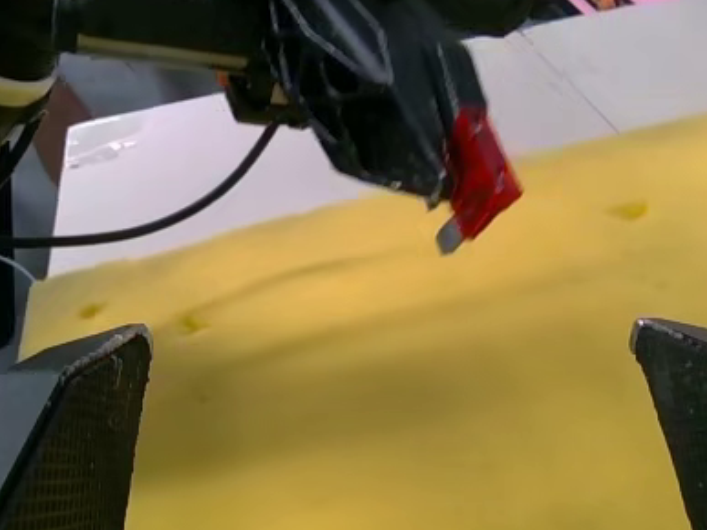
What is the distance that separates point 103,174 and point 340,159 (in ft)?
1.487

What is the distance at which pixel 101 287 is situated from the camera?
1.369ft

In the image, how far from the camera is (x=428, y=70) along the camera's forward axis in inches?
5.16

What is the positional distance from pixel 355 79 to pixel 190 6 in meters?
0.054

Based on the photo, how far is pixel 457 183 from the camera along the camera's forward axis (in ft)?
0.379

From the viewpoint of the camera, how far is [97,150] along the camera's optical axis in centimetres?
57.4

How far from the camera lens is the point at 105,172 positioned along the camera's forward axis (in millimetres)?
544

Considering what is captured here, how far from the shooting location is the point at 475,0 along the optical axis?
18.7cm

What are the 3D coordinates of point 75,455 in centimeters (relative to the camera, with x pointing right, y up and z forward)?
(-2.9, -2.0, 7.2)

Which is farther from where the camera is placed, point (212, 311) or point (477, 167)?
point (212, 311)

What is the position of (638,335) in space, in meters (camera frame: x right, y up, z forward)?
(0.042, -0.011, 0.107)

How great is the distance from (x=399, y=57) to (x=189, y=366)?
26.4 cm

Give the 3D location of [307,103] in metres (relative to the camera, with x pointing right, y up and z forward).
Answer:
(-0.009, 0.032, 0.142)

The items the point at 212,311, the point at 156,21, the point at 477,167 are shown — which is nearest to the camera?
the point at 477,167

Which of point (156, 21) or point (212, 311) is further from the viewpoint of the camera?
point (212, 311)

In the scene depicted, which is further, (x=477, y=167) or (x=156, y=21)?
(x=156, y=21)

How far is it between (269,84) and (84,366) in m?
0.113

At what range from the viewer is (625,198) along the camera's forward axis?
427 millimetres

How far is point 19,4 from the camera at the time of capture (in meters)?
0.233

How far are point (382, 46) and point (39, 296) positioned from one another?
0.347m

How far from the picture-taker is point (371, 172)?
0.424ft

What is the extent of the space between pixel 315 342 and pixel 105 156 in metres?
0.296

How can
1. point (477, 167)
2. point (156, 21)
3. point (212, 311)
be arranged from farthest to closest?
1. point (212, 311)
2. point (156, 21)
3. point (477, 167)
